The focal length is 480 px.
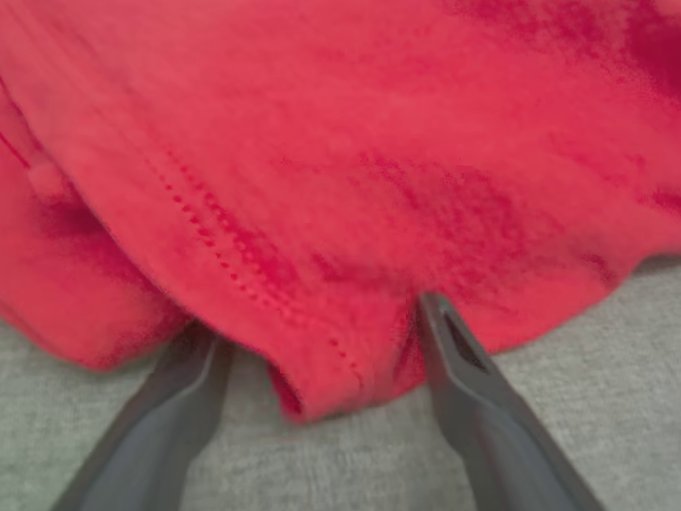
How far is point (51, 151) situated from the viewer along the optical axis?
97 millimetres

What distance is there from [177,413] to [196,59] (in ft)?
0.284

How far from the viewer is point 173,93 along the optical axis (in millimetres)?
110

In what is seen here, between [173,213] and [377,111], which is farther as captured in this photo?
[377,111]

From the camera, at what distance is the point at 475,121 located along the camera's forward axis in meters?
0.127

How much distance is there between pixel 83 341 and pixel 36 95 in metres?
0.062

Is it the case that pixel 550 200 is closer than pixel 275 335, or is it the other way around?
pixel 275 335

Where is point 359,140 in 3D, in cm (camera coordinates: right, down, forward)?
(0.4, -2.6, 10.9)

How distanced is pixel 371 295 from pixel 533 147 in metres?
0.062

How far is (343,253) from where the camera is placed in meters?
0.098

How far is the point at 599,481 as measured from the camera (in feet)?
0.299

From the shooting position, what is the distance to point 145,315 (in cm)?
9.1

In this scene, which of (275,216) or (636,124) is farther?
(636,124)

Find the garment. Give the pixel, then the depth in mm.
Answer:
(322, 227), 99 mm

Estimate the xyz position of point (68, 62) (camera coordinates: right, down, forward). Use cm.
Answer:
(-6.6, -4.7, 11.7)

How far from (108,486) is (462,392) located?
0.053 m

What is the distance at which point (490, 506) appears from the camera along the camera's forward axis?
6.7 cm

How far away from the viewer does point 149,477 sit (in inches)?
2.47
